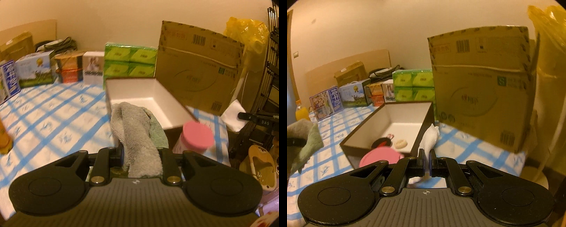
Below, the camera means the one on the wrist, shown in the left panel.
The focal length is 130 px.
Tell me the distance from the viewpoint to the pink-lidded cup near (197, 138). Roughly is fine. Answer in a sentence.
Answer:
From the lens, the pink-lidded cup near (197, 138) is about 28 cm away.
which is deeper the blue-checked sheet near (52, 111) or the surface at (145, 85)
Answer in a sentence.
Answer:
Of the blue-checked sheet near (52, 111) and the surface at (145, 85), the more distant from the viewpoint is the surface at (145, 85).
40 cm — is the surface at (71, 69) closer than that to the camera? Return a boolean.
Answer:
false
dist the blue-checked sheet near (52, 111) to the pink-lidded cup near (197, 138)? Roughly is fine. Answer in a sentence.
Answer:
The Euclidean distance from the blue-checked sheet near (52, 111) to the pink-lidded cup near (197, 138) measures 56 cm.
